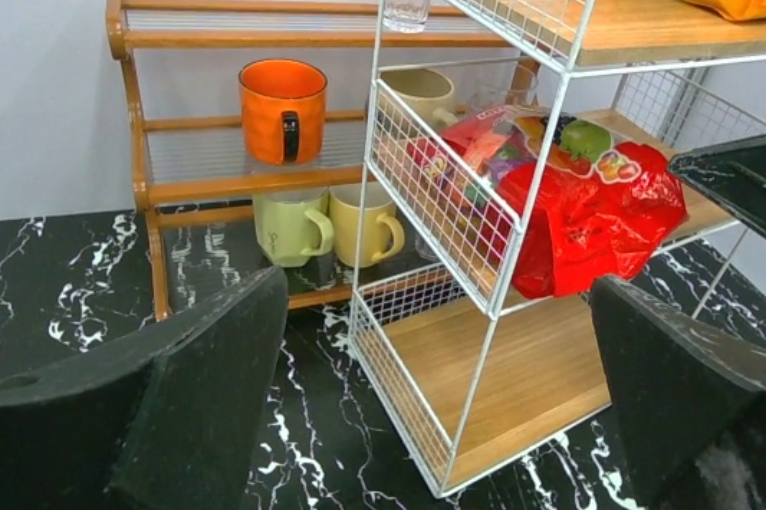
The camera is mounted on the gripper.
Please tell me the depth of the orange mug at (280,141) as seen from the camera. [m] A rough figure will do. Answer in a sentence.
From the lens, the orange mug at (280,141) is about 0.55 metres away.
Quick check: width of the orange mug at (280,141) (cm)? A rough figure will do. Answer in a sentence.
The breadth of the orange mug at (280,141) is about 8 centimetres.
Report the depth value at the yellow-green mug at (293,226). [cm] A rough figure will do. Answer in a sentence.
From where the picture was taken, the yellow-green mug at (293,226) is about 61 centimetres away.
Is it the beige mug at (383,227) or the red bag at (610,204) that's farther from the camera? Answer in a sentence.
Of the beige mug at (383,227) and the red bag at (610,204), the more remote from the camera is the beige mug.
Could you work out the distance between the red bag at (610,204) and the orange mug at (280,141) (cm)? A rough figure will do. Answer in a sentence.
Between the red bag at (610,204) and the orange mug at (280,141), the distance is 33 centimetres.
